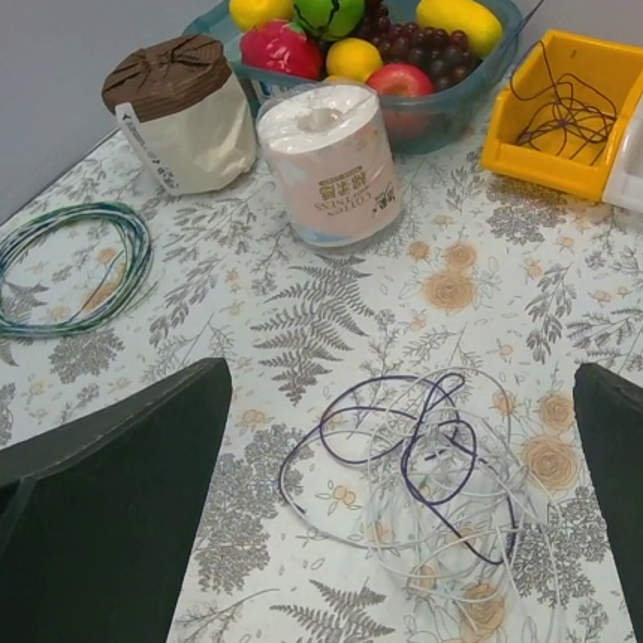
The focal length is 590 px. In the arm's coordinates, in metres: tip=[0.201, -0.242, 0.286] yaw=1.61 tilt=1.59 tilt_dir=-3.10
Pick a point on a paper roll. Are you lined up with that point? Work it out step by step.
Paper roll: pixel (322, 139)
Going straight down, the gripper lands at: (431, 623)
Error right in the picture: about -0.077 m
Error up in the picture: about 0.323 m
Picture right, in the arm's axes = (cos(yaw), sin(yaw)) = (cos(1.61), sin(1.61)) = (-0.039, 0.999)
Picture up, in the arm's axes = (-sin(yaw), cos(yaw)) = (-0.999, -0.039)
Move = error right * picture right + error up * picture up = -0.077 * (-0.039, 0.999) + 0.323 * (-0.999, -0.039) = (-0.320, -0.090) m
Goal = tip + move = (0.201, -0.242) + (-0.320, -0.090) = (-0.119, -0.332) m
Distance to move = sqrt((-0.320)^2 + (-0.090)^2) = 0.332 m
Lined up (within 0.02 m)? 0.332 >= 0.02, so no
